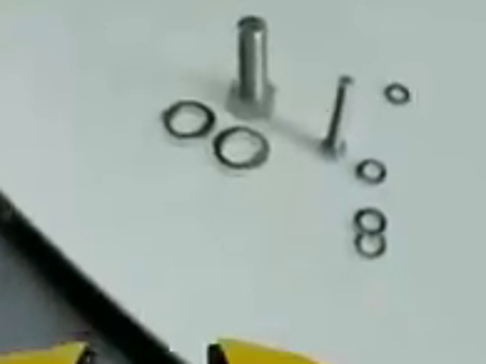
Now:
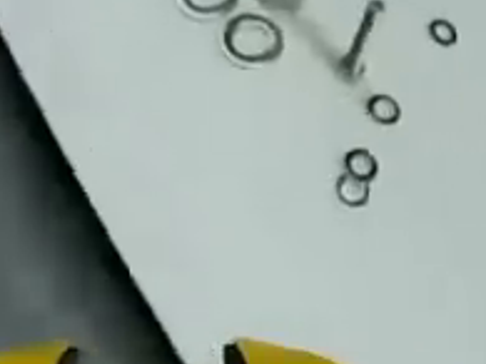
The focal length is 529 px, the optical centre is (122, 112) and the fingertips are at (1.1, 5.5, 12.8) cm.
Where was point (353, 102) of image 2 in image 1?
[343, 173]
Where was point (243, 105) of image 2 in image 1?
[246, 207]
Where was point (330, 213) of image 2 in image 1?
[352, 270]
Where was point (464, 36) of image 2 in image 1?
[419, 93]
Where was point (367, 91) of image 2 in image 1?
[353, 161]
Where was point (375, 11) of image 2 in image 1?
[345, 86]
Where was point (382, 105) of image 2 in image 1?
[370, 169]
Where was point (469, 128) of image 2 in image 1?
[449, 163]
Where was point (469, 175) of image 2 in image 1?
[463, 201]
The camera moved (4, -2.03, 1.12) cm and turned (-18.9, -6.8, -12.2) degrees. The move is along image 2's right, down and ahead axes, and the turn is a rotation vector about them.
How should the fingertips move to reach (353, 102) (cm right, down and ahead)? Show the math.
Match in image 1: (343, 173)
Lens distortion: significant, but it mostly cancels in the depth
Without the rotation = (343, 173) rotated by (18.9, 6.8, 12.2) degrees = (421, 52)
Parallax in x = 421 - 353 = 68 px
Pixels from centre = 421 - 122 = 299 px
Depth = (focal length * move right - pixels from centre * move ahead) / parallax = (529 * 4 - 299 * 1.12) / 68 = (2116 - 334.88) / 68 = 1781.12 / 68 = 26.2 cm
Right of the camera ≈ 12.2 cm
Down from the camera ≈ -0.5 cm
From the fingertips = (right, down, depth) - fingertips = (12.2, -0.5, 26.2) - (1.1, 5.5, 12.8) = (11.1, -6.0, 13.4) cm
Would the fingertips close on that exact spot? no
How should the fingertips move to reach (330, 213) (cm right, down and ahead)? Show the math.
Match in image 1: (352, 270)
Lens distortion: too large to triangulate
Depth ≈ 24.3 cm
Right of the camera ≈ 10.2 cm
Down from the camera ≈ 5.0 cm
From the fingertips = (right, down, depth) - fingertips = (10.2, 5.0, 24.3) - (1.1, 5.5, 12.8) = (9.1, -0.5, 11.5) cm
Would the fingertips close on that exact spot? no
